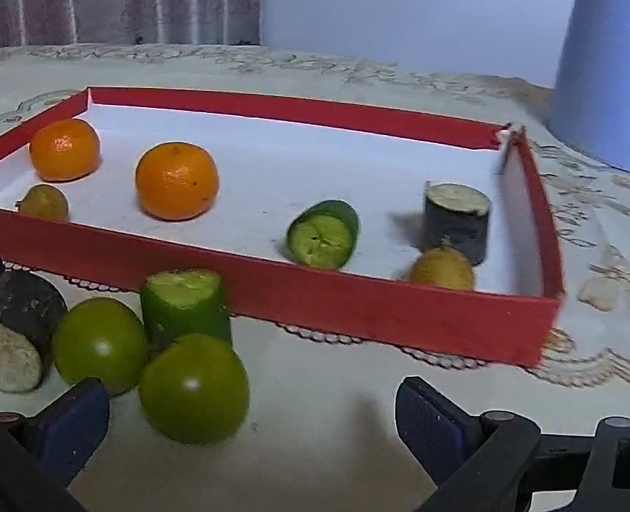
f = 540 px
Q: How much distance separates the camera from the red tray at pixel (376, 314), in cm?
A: Around 20.6 centimeters.
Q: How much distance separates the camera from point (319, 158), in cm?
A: Around 35.7 centimeters.
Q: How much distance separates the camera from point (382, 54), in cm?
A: Around 119.1 centimeters.
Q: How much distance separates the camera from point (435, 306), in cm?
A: Around 19.7 centimeters.
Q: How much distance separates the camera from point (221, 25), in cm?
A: Around 131.9 centimeters.
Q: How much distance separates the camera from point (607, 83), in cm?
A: Around 40.3 centimeters.
